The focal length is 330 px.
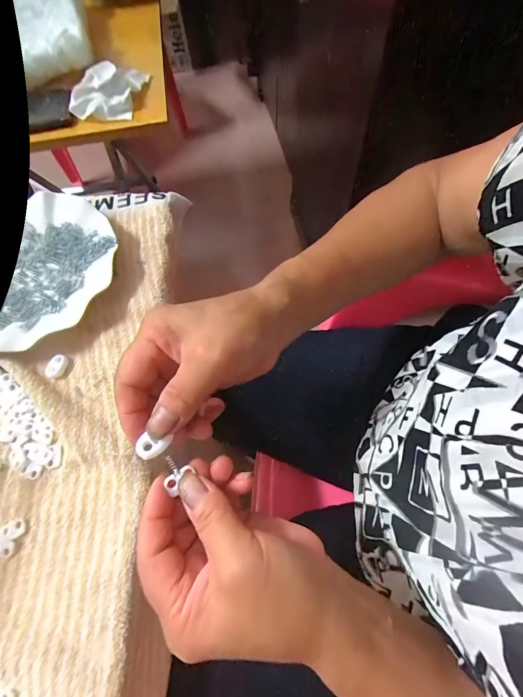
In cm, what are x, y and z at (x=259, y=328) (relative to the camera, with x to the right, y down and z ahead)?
(-0.1, -1.2, 19.7)

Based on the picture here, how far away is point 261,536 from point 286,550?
14mm

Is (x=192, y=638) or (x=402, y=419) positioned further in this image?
(x=402, y=419)

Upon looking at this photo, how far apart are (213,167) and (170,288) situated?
120.2 centimetres

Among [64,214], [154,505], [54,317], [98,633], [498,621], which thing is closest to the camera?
[498,621]

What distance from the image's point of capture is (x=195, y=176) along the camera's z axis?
4.432ft

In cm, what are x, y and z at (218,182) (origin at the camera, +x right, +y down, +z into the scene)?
(-18.5, -71.0, 139.3)

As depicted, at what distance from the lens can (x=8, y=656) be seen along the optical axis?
0.216m

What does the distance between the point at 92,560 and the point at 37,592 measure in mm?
41

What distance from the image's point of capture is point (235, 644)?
0.482ft

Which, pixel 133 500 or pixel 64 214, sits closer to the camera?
pixel 133 500

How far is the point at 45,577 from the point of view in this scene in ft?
0.778

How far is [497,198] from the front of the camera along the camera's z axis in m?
0.209

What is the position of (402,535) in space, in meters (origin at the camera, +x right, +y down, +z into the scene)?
(0.087, 0.115, 0.200)

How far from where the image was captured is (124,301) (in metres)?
0.323

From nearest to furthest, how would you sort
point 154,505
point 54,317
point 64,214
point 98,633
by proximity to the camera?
point 154,505, point 98,633, point 54,317, point 64,214

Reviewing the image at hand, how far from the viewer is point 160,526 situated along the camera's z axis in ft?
0.578

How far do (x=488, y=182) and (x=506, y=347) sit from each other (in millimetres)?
126

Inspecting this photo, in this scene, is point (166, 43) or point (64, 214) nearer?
point (64, 214)

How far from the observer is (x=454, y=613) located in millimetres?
159

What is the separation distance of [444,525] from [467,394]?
7.3cm

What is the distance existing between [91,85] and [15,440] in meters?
0.489

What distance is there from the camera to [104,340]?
12.13 inches
